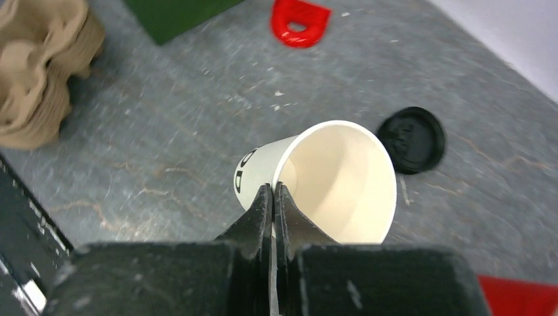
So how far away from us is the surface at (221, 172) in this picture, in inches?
16.0
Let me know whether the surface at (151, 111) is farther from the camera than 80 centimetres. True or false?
false
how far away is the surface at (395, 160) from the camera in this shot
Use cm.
39.2
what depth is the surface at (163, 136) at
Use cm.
41.3
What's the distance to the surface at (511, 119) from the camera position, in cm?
47.3
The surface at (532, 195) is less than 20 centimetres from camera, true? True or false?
false
